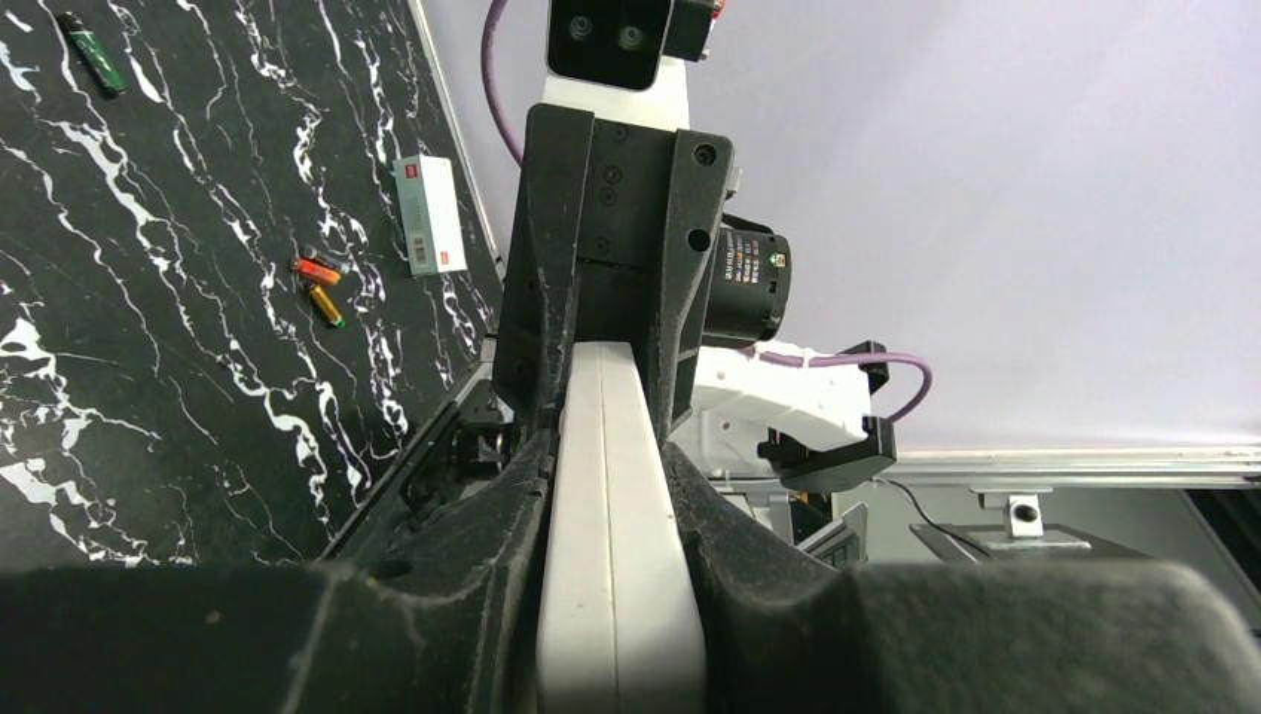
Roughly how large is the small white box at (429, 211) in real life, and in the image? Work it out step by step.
Real span ≈ 11.1 cm
Opposite edges: (420, 156), (439, 272)
Span in pixels = √((439 − 420)² + (272 − 156)²) = 118 px
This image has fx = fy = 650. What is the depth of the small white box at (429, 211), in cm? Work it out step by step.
Distance = focal length × real span ÷ span in pixels = 650 × 11.1 ÷ 118 = 61.1 cm
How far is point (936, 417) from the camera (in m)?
0.86
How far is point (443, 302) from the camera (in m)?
0.69
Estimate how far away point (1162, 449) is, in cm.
81.0
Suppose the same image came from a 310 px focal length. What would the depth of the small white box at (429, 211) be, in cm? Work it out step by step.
Distance = focal length × real span ÷ span in pixels = 310 × 11.1 ÷ 118 = 29.2 cm
